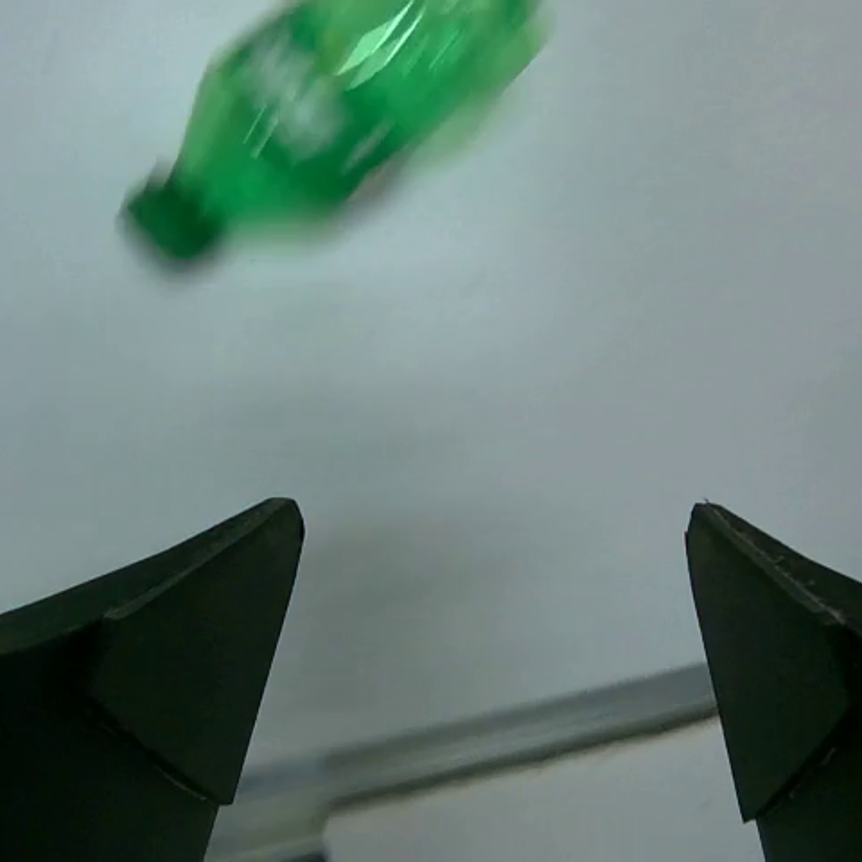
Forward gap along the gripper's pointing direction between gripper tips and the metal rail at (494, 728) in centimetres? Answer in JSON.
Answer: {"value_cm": 2.6}
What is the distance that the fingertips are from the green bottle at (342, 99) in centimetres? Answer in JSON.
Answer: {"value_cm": 16.8}
